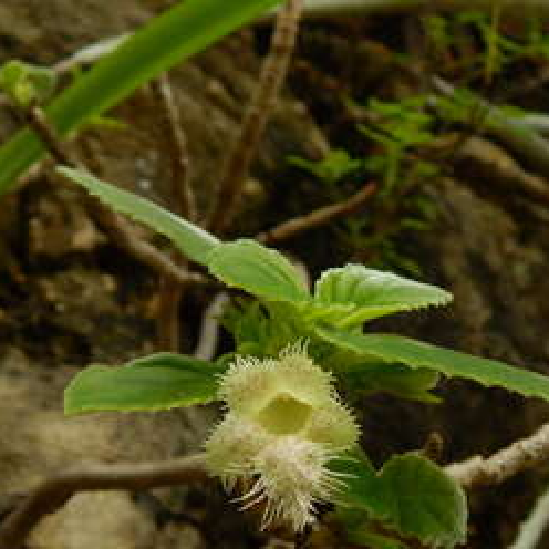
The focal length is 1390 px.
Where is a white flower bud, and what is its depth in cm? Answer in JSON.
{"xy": [280, 434], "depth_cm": 21.0}
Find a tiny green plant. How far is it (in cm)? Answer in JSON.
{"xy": [322, 386], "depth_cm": 21.3}
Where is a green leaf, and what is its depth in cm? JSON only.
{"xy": [499, 377], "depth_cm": 20.7}
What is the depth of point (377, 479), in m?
0.227
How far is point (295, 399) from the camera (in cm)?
21.3
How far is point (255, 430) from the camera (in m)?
0.207
